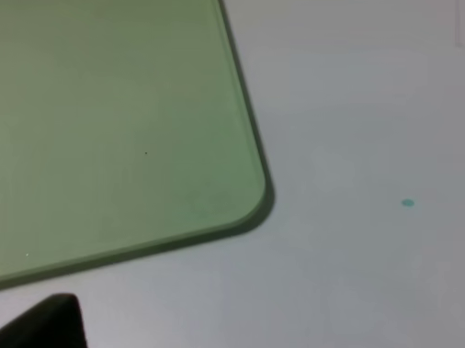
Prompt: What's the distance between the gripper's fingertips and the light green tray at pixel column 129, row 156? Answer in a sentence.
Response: The gap between the jaw tips and the light green tray is about 34.8 cm.

